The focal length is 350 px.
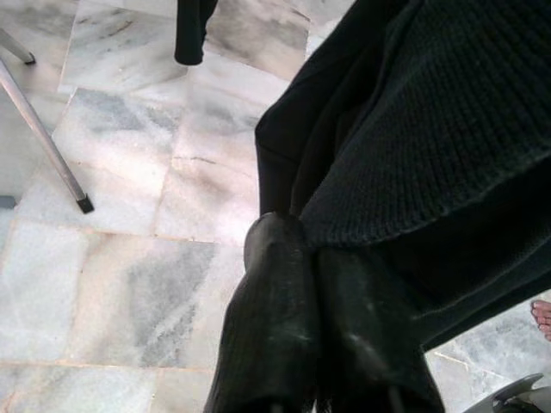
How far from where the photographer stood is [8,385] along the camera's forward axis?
596 millimetres

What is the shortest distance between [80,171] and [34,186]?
92 millimetres

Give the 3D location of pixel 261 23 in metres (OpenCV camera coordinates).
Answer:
(-0.055, -0.565, 1.065)

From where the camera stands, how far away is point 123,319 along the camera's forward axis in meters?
0.668

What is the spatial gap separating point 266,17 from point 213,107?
40.1 cm

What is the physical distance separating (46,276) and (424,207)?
785mm

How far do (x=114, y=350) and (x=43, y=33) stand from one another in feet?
2.770

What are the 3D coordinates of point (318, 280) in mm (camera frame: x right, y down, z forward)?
(7, 13, 64)

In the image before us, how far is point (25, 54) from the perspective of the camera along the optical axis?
0.822m

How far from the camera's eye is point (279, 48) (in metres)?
1.030

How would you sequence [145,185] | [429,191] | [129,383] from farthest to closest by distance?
[145,185] > [129,383] > [429,191]

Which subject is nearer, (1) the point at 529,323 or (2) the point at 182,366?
(2) the point at 182,366

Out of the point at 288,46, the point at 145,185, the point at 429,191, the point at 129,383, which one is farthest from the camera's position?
the point at 288,46

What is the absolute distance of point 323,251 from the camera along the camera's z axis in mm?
68

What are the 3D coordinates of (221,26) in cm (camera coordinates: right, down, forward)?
(-17.2, -54.2, 103.5)

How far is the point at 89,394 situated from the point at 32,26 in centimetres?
93.0

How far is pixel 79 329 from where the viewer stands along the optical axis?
64.8 centimetres

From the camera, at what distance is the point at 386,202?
0.218 feet

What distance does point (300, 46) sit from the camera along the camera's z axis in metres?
1.048

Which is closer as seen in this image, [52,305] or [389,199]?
[389,199]

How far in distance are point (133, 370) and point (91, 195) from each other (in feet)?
1.217

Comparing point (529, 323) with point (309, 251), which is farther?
point (529, 323)

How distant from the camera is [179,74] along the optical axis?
3.054 ft
